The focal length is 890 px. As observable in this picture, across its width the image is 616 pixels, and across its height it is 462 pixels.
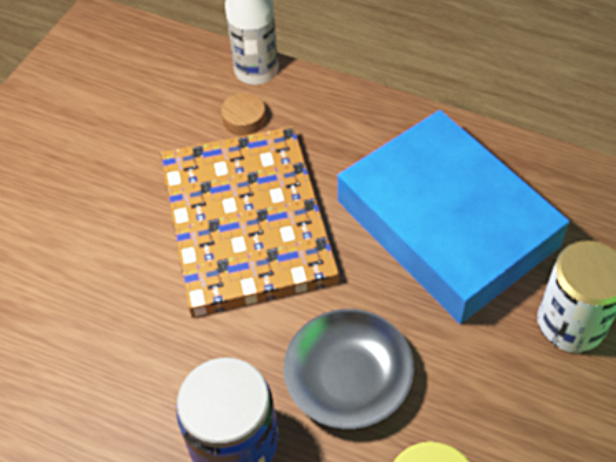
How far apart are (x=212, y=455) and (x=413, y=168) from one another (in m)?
0.396

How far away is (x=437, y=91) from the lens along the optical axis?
202.4 centimetres

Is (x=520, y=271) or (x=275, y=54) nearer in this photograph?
(x=520, y=271)

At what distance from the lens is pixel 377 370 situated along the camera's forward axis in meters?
0.925

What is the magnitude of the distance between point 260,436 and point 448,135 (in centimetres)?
42.7

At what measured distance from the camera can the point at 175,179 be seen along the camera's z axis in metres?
1.049

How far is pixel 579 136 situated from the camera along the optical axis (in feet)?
6.353

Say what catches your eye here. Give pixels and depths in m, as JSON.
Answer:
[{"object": "cylinder", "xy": [244, 114], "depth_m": 1.103}, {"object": "jar", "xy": [227, 420], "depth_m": 0.796}, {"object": "box", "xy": [246, 222], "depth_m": 1.012}, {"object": "bottle", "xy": [252, 26], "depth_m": 1.079}]

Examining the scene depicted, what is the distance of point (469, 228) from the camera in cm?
96.1

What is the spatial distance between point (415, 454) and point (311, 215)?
36.4 cm

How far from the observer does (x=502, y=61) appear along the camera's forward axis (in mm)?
2073

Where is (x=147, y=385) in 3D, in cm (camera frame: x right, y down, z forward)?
(-16.3, 15.7, 92.9)

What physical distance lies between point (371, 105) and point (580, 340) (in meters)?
0.411

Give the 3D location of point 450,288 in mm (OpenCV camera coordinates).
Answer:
(149, 60, 925)

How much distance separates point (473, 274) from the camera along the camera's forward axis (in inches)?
36.56

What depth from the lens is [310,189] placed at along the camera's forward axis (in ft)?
3.398
